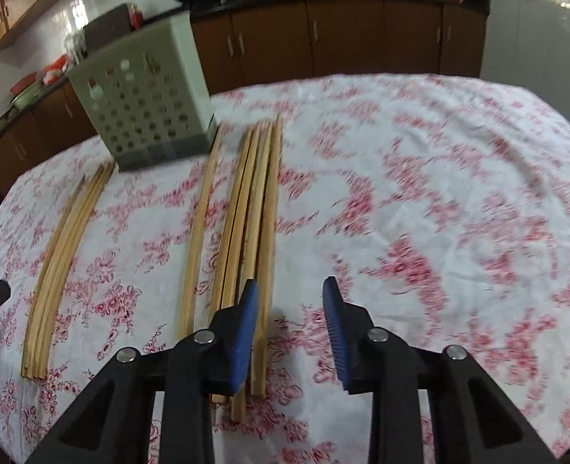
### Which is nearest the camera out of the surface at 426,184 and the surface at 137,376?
the surface at 137,376

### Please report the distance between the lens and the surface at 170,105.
approx. 21.3 centimeters

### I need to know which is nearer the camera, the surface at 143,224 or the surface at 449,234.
the surface at 449,234

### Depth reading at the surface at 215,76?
approx. 120.1 centimeters

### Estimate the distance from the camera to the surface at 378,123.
approx. 25.7 centimeters

